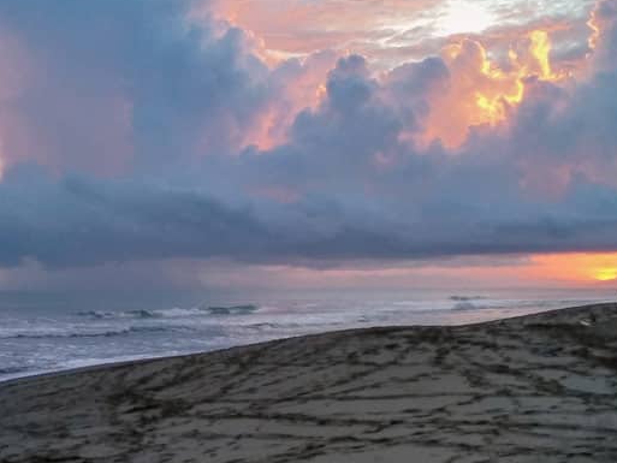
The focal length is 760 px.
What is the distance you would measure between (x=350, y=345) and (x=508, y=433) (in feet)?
25.8

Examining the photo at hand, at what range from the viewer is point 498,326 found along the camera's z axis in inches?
782

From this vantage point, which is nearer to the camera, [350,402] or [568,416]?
[568,416]

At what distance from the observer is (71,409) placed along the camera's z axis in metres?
15.4

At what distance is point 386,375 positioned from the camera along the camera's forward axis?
1479cm

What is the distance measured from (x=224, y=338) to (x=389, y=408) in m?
27.6

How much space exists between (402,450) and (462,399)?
3.23 metres

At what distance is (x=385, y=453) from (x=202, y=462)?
235 centimetres

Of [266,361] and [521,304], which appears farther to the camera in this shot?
[521,304]

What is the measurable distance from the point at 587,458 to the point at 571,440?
3.13 ft

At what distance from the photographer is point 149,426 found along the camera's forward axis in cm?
1286

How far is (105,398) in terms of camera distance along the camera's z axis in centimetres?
1633

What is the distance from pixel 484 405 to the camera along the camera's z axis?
39.2ft

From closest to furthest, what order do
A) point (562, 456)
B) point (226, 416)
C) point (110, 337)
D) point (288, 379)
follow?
point (562, 456) → point (226, 416) → point (288, 379) → point (110, 337)

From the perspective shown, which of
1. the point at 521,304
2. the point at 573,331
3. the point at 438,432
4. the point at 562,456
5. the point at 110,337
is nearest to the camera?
the point at 562,456

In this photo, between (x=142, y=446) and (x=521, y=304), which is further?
(x=521, y=304)

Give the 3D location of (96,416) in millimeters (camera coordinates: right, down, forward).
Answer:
(-4061, 3556, 14346)

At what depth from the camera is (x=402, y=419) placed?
453 inches

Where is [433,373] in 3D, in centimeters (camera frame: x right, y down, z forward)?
(239, 273, 1463)

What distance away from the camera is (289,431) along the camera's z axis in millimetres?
11373

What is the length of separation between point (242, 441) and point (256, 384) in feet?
15.0

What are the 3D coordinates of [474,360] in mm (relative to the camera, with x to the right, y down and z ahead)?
(3391, 2646, 15677)

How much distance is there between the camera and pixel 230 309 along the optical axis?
77107 mm
